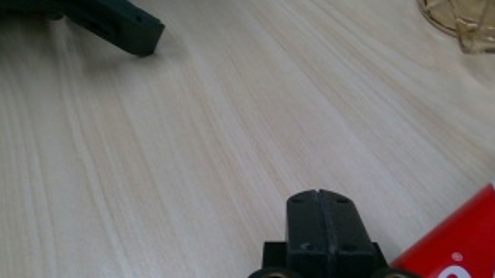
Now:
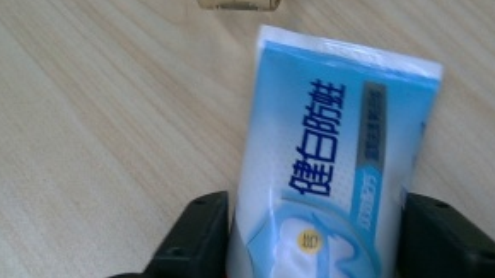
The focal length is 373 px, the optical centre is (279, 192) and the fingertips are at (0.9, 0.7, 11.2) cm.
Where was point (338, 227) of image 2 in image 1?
out of view
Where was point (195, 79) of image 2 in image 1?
[445, 108]
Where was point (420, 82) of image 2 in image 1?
out of view
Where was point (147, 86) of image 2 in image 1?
[403, 109]
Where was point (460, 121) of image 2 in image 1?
out of view
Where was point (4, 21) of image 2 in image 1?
[294, 59]
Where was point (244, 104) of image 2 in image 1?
[491, 131]
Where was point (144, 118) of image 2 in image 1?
[400, 131]
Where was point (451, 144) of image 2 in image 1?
out of view
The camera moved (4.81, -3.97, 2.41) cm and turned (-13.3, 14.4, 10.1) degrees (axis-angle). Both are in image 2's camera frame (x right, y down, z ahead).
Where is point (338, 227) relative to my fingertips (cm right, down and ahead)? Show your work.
Same point in image 1: out of view, so can't triangulate
Depth by eye ≈ 8.1 cm
Right of the camera = (x − centre x) × depth / focal length = (338 − 279) × 8.1 / 373 = 1.3 cm
Down from the camera = (y − centre y) × depth / focal length = (227 − 192) × 8.1 / 373 = 0.8 cm
Offset = (right, down, depth) − fingertips = (1.3, 0.8, 8.1) − (0.9, 0.7, 11.2) = (0.4, 0.1, -3.1) cm
Would the fingertips close on that exact spot? maybe
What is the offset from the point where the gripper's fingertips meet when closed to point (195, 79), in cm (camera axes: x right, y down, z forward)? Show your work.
Same point in image 1: (445, 108)
Lens distortion: small
Corrected for the turn = (445, 108) rotated by (13.3, -14.4, -10.1) degrees = (327, -1)
Shift in x = 327 − 195 = 132 px
Pixels from centre = 327 − 279 = 48 px
Depth = (focal length × move right − pixels from centre × move ahead) / shift = (373 × 4.81 − 48 × 2.41) / 132 = (1794.13 − 115.68) / 132 = 1678.45 / 132 = 12.7 cm
Right of the camera = (x − centre x) × depth / focal length = (195 − 279) × 12.7 / 373 = -2.9 cm
Down from the camera = (y − centre y) × depth / focal length = (79 − 192) × 12.7 / 373 = -3.8 cm
Offset = (right, down, depth) − fingertips = (-2.9, -3.8, 12.7) − (0.9, 0.7, 11.2) = (-3.8, -4.5, 1.5) cm
Would the fingertips close on that exact spot? no
